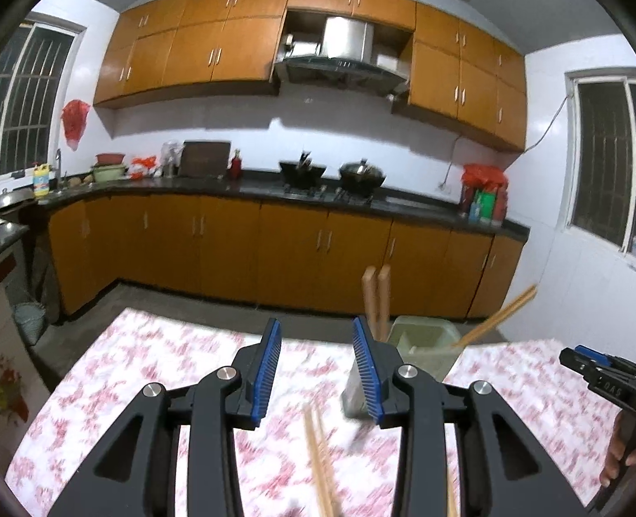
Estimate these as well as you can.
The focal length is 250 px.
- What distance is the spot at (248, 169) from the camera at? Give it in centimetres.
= 181.3
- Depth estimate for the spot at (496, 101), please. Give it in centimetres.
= 130.2
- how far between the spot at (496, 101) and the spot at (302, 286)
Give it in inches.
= 79.4
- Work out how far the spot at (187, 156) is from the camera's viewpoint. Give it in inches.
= 67.0
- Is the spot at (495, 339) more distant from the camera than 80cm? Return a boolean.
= True
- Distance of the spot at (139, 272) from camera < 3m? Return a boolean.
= True
